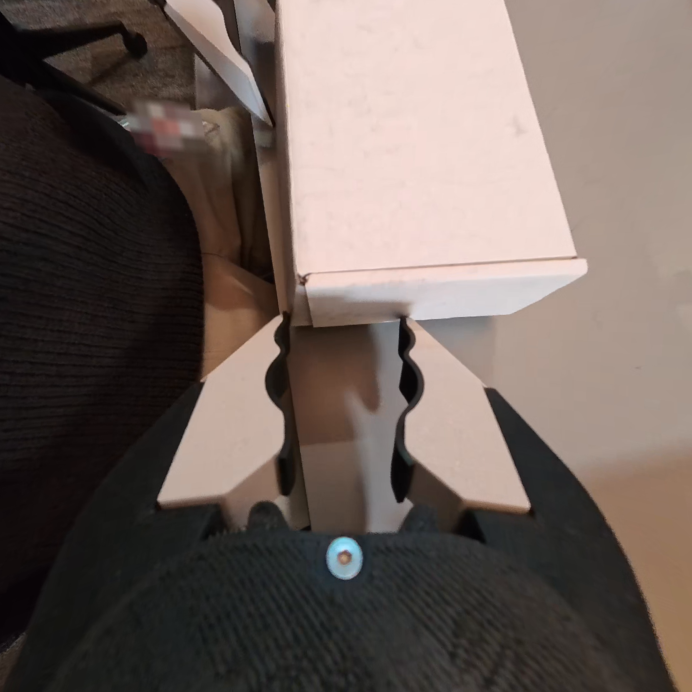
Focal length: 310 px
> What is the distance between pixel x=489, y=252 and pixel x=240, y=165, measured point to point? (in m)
0.271
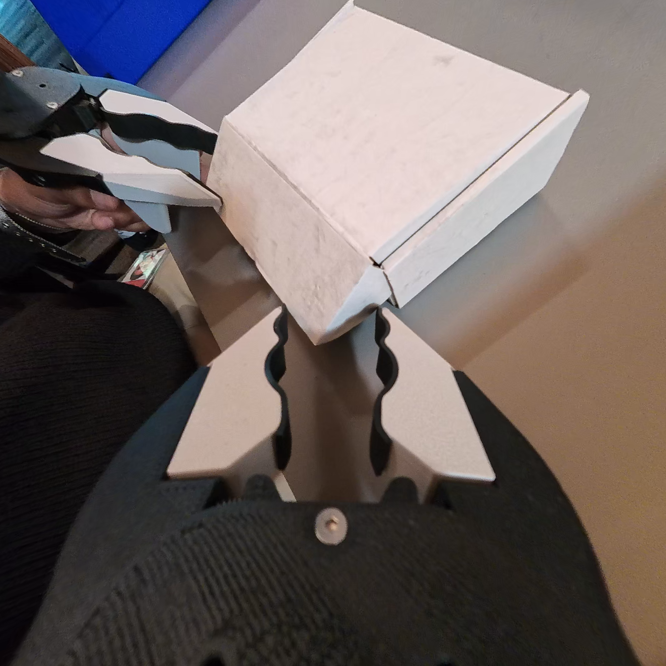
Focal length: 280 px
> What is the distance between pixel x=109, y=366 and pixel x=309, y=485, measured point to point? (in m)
0.202
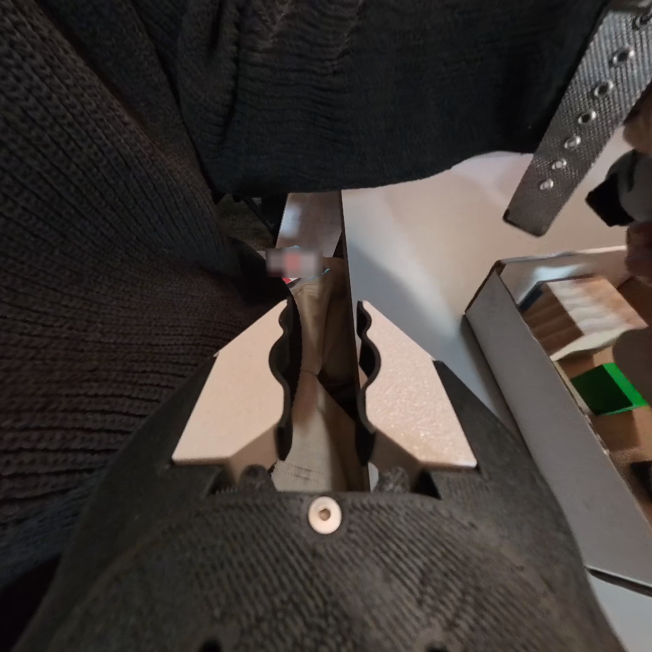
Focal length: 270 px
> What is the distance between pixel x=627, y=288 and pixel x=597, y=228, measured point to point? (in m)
0.098
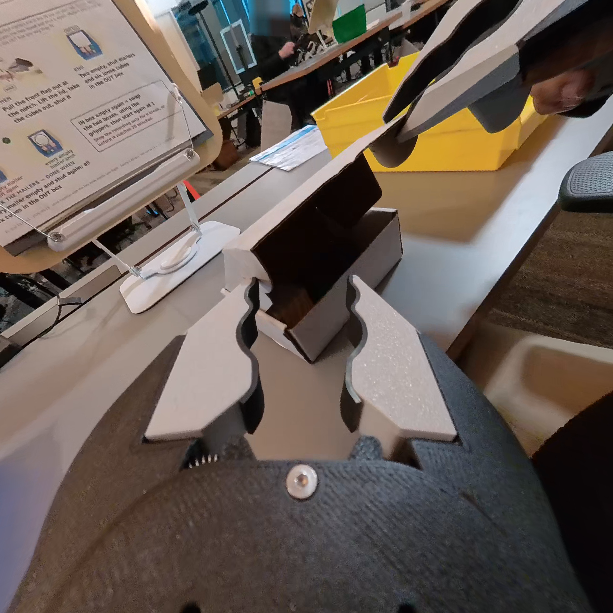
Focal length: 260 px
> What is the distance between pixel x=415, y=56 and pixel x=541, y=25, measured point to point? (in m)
0.448
